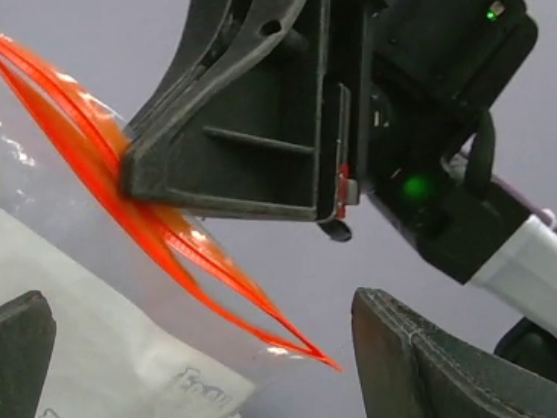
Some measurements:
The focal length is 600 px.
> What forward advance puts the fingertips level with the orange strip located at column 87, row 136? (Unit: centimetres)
About 3.0 cm
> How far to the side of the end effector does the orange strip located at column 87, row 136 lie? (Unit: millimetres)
27 mm left
